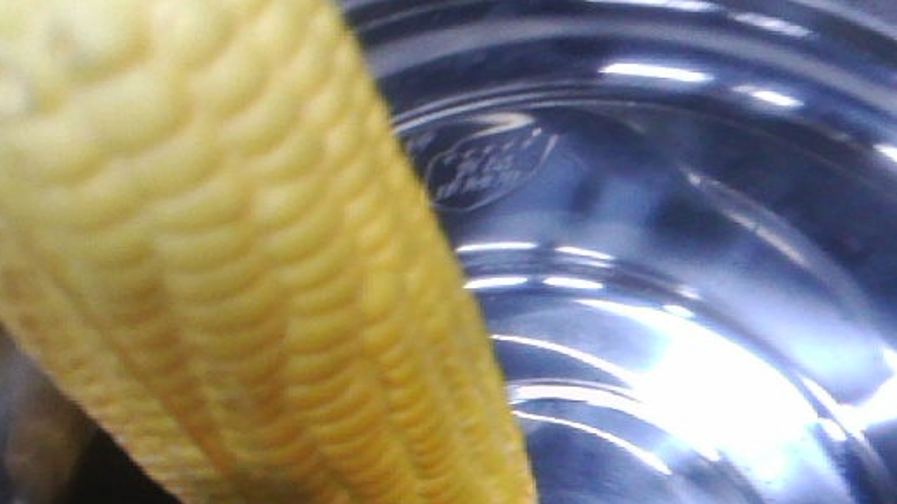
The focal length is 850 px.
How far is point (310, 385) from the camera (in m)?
0.086
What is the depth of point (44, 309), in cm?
7.7
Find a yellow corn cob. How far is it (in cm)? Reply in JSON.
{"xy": [190, 214], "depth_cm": 7.0}
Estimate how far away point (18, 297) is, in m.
0.077
